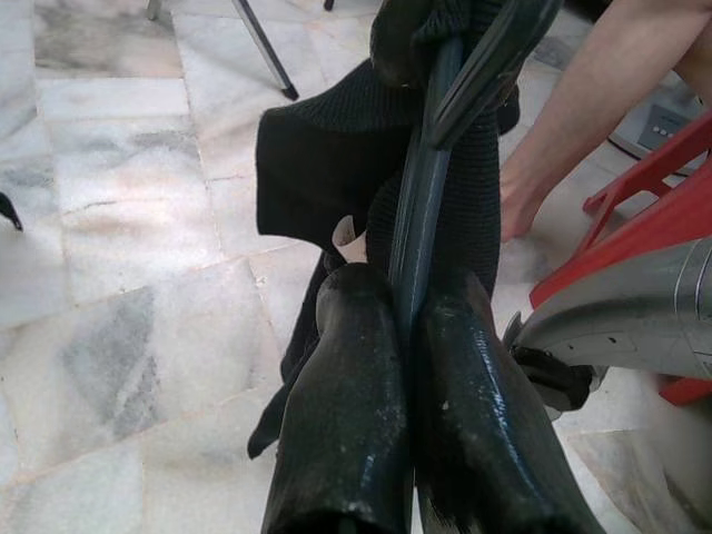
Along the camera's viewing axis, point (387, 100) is 4.0 inches out.
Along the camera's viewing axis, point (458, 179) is 4.0 inches out.
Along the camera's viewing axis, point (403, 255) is 3.2 inches out.
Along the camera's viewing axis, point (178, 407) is 28.3 inches out.
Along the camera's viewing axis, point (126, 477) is 26.3 inches out.
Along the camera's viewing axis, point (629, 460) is 31.9 inches out.
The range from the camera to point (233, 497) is 26.4 inches.
